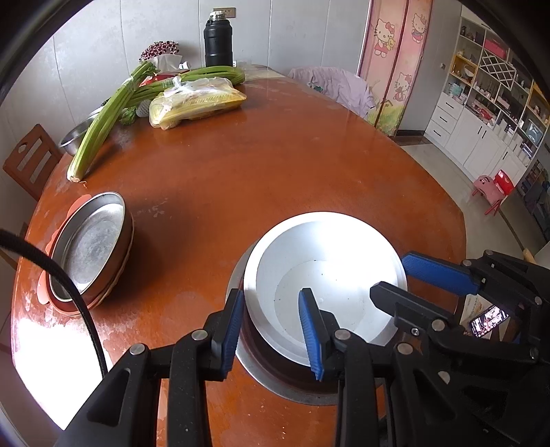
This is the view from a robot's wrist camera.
**Question:** is the round wooden table at (240, 171) more distant from the lens than point (164, 386)
**Answer:** yep

**Question:** Which of these is closer to the viewer: the white bowl at (327, 261) or the spot at (275, 382)?
**Answer:** spot at (275, 382)

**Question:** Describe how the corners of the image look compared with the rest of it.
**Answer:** Dark, from the lens edge

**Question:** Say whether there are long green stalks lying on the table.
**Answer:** Yes

**Question:** Point (176, 254) vs point (421, 221), which is nearer the lens?
**Answer:** point (176, 254)

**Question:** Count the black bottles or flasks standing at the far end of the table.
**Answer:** One

